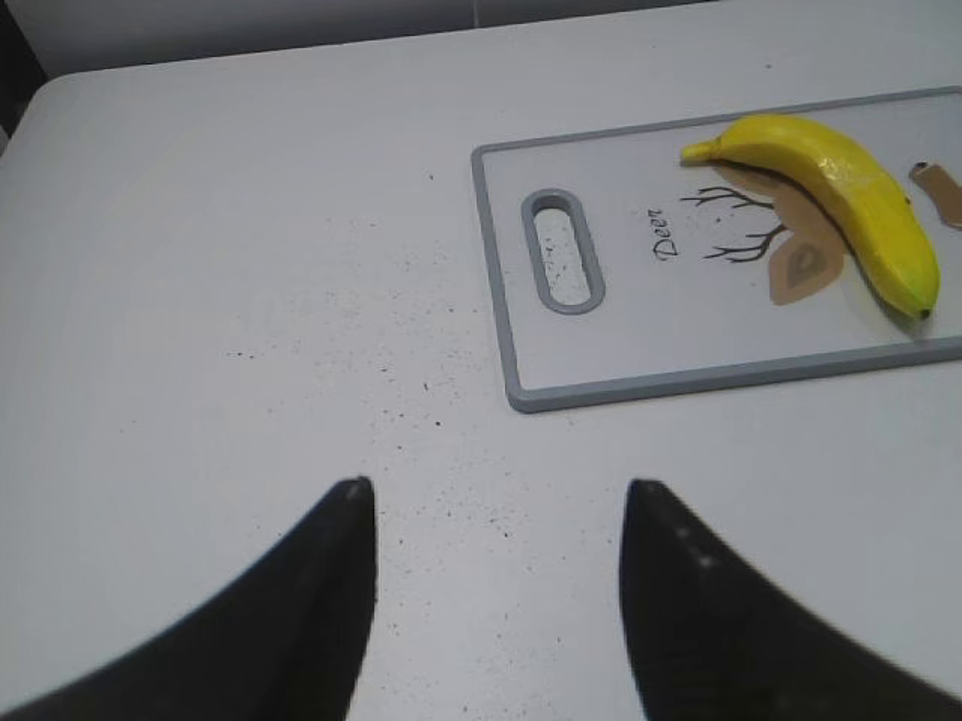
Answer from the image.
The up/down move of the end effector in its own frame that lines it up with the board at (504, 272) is 2.0 in down.
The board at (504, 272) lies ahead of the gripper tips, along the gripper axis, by 13.7 in.
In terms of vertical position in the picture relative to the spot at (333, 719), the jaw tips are further up.
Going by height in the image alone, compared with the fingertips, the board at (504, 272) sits higher.
